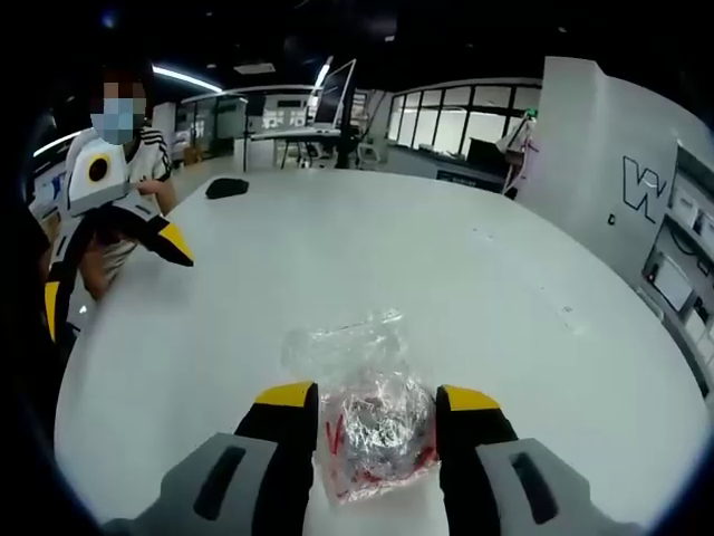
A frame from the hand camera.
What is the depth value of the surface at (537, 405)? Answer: approximately 12.5 centimetres
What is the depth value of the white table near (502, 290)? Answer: approximately 25.2 centimetres
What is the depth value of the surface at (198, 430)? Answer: approximately 8.5 centimetres
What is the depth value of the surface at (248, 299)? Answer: approximately 18.3 centimetres
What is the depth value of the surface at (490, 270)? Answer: approximately 28.9 centimetres
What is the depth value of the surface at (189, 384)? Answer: approximately 10.7 centimetres
